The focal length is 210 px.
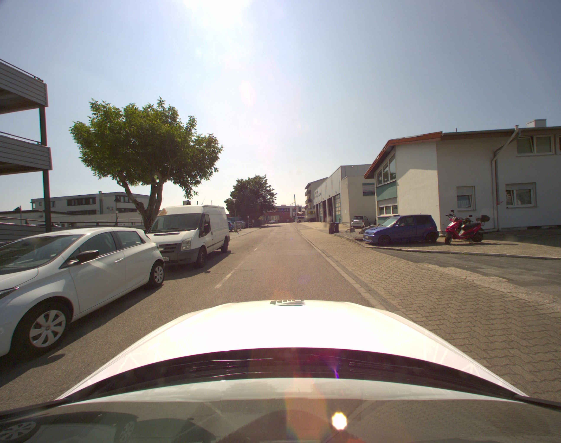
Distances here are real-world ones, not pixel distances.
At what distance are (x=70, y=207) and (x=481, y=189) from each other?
8521cm

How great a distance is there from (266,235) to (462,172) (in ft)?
48.0

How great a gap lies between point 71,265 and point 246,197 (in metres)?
46.3

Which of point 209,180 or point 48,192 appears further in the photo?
point 209,180

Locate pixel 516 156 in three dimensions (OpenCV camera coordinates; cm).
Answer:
(1286, -347, 1166)

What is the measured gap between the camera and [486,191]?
1170 cm

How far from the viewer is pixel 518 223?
11678mm

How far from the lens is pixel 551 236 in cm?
894

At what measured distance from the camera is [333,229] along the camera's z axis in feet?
59.3

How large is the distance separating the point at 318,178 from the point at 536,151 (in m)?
53.6

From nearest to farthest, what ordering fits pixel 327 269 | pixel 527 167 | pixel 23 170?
pixel 327 269 → pixel 23 170 → pixel 527 167

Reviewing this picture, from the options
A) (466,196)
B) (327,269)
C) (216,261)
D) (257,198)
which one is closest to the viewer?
(327,269)

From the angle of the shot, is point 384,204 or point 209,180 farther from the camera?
point 384,204

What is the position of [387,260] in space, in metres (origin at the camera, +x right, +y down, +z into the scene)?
(3.27, 1.24, 6.65)

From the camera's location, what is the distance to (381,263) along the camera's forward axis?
6.38 metres

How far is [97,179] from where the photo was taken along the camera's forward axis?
15.7 meters

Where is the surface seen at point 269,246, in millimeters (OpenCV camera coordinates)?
(-882, 1475, 12077)

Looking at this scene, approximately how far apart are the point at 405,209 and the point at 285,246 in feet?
31.1

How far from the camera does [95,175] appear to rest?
15545 mm

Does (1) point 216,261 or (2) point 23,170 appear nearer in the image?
(1) point 216,261

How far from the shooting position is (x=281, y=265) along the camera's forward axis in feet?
22.6

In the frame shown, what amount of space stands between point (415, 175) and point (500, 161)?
4.02 m

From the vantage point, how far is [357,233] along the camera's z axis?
14.0m
